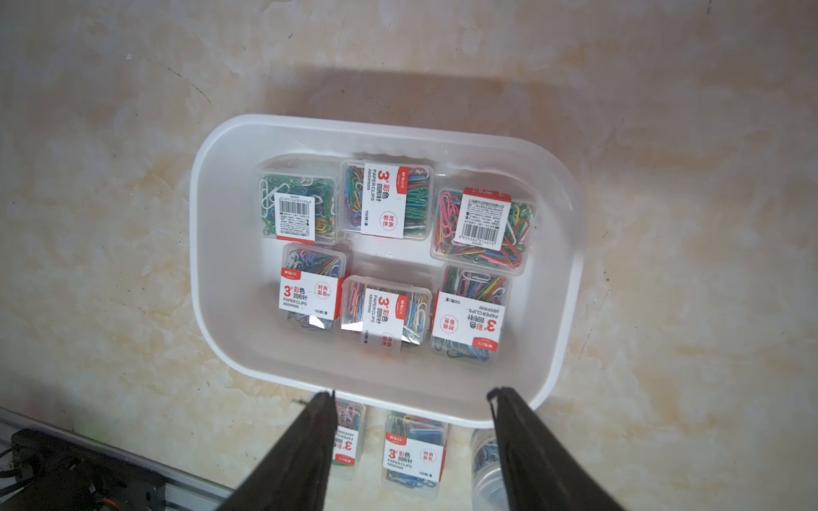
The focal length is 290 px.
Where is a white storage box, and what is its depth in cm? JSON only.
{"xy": [416, 382], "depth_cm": 21.3}
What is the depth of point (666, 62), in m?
0.195
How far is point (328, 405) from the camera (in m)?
0.089
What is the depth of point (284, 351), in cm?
22.8
